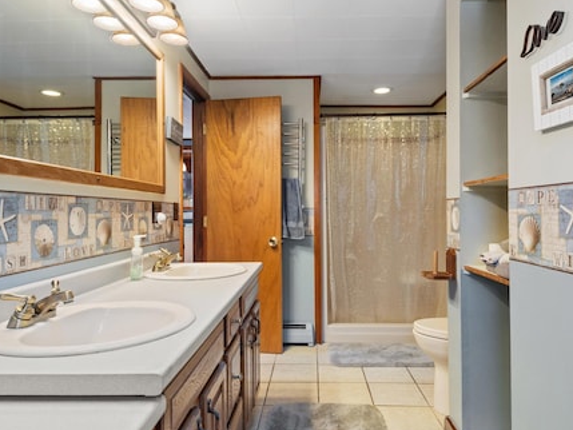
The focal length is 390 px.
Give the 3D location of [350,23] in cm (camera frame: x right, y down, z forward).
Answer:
(37, -111, 220)

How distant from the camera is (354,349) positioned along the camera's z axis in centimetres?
314

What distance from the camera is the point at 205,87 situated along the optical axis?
3.05 meters

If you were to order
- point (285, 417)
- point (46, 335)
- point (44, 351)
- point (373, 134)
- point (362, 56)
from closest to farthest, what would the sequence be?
1. point (44, 351)
2. point (46, 335)
3. point (285, 417)
4. point (362, 56)
5. point (373, 134)

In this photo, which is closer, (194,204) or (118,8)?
(118,8)

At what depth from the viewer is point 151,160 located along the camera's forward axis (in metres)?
2.00

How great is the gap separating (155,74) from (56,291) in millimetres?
1319

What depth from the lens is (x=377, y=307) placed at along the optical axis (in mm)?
3382

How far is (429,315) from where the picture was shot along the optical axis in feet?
11.0

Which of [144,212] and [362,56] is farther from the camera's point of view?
[362,56]

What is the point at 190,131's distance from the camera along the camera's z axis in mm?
3380

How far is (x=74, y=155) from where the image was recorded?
4.58 feet

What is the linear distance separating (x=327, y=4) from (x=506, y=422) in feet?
7.22

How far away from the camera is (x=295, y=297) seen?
126 inches

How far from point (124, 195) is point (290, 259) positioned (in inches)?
67.0

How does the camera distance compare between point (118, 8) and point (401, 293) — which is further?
point (401, 293)

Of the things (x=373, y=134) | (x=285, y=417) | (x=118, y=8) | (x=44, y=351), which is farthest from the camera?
(x=373, y=134)

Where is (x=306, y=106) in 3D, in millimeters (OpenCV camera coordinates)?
(170, -890, 3142)

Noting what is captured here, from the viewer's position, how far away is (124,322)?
3.83ft

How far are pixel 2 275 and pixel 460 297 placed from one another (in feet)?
5.48

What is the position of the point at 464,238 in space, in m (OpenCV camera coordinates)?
(0.80, 0.10, 1.69)

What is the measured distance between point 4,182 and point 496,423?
2.08 metres

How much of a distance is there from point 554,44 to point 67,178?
152 centimetres
